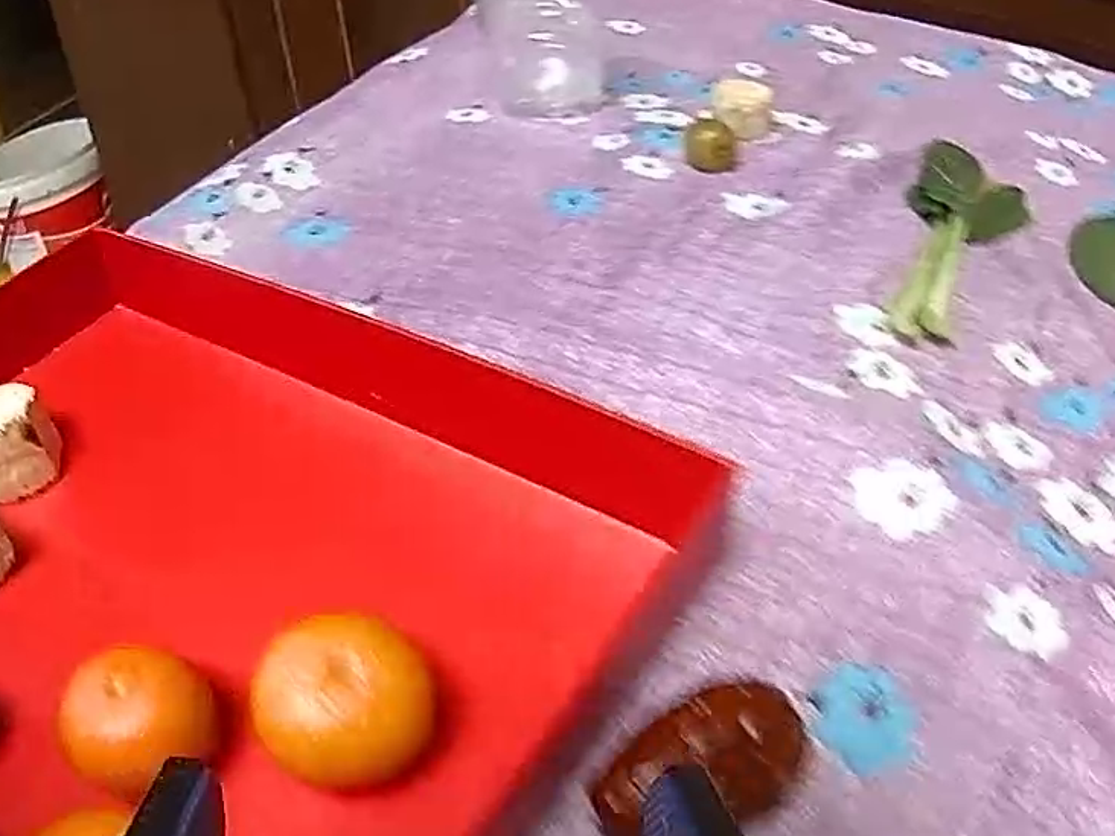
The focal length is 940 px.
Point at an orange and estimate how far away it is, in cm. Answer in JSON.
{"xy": [337, 692], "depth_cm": 17.5}
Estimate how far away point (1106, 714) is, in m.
0.173
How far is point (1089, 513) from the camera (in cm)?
21.6
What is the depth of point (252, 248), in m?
0.361
